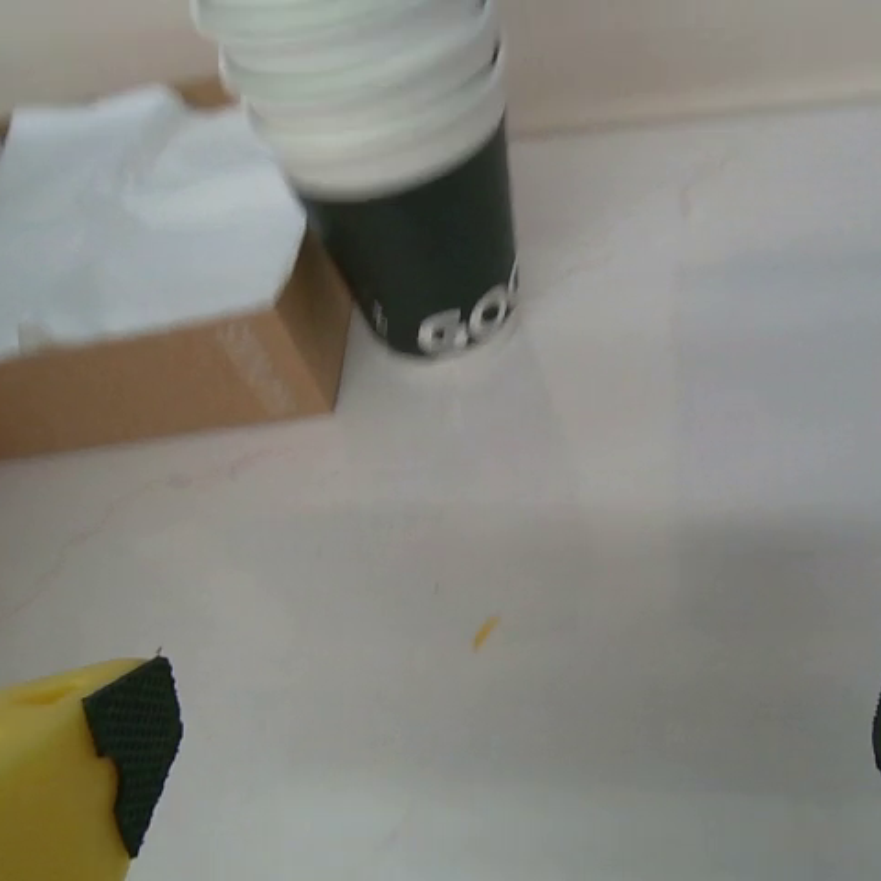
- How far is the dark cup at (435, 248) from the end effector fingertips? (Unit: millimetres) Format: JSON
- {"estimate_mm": 196}
